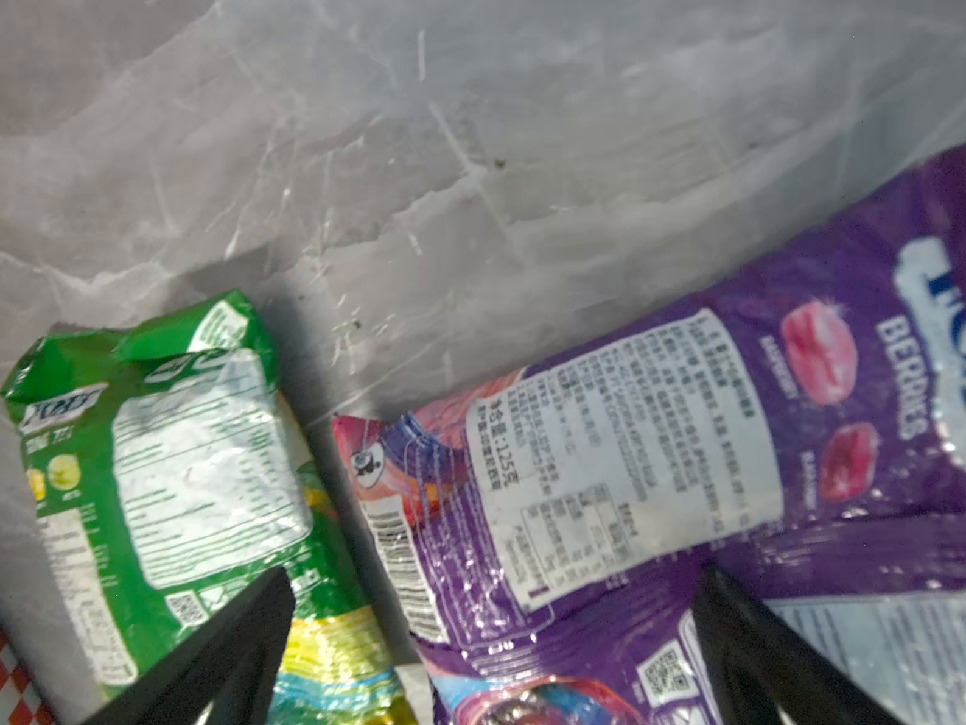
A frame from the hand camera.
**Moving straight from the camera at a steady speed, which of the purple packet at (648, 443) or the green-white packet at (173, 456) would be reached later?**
The green-white packet

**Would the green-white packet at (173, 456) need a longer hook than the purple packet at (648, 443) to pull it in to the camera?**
Yes

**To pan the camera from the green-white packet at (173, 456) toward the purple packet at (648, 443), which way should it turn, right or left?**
Right

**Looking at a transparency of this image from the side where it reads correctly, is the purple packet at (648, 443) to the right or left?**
Right

